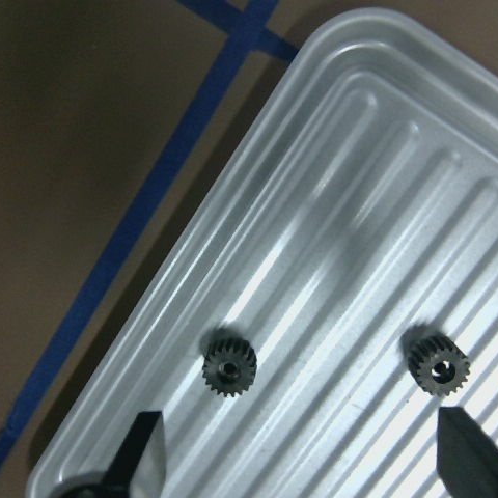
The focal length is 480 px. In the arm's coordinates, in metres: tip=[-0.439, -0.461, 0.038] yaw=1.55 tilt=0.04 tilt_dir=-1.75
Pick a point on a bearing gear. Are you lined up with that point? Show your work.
Bearing gear: pixel (229, 367)
Going straight down, the gripper lands at: (295, 375)
Error right in the picture: about -0.026 m
Error up in the picture: about 0.006 m
Picture right, in the arm's axes = (cos(yaw), sin(yaw)) = (cos(1.55), sin(1.55)) = (0.021, 1.000)
Picture up, in the arm's axes = (-sin(yaw), cos(yaw)) = (-1.000, 0.021)
Move = error right * picture right + error up * picture up = -0.026 * (0.021, 1.000) + 0.006 * (-1.000, 0.021) = (-0.007, -0.026) m
Target = tip + move = (-0.439, -0.461) + (-0.007, -0.026) = (-0.446, -0.487) m
Distance to move = sqrt((-0.007)^2 + (-0.026)^2) = 0.027 m
Lined up (within 0.02 m)? 0.027 >= 0.02, so no
